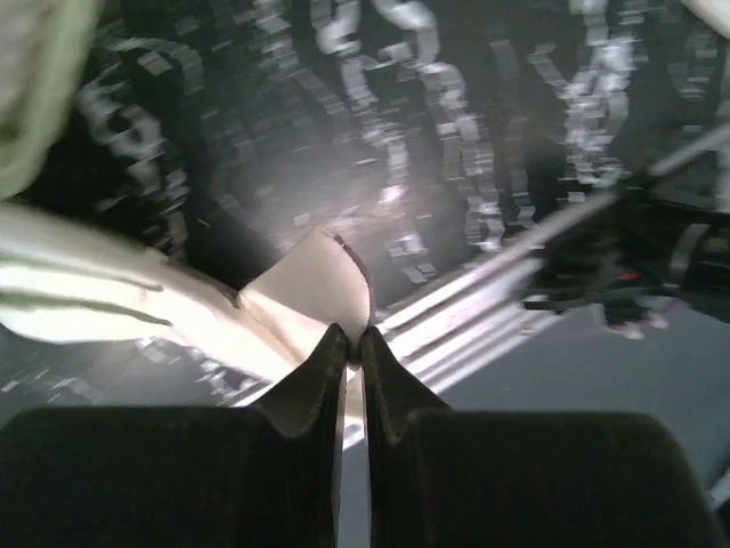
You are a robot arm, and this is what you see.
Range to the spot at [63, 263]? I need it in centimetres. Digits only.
23.0

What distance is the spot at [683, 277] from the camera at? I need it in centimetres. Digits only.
31.6

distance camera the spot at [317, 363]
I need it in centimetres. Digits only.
10.5

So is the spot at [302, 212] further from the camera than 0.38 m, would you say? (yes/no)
no

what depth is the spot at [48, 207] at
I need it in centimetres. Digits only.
23.0

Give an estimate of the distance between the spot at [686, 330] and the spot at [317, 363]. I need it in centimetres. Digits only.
51.7

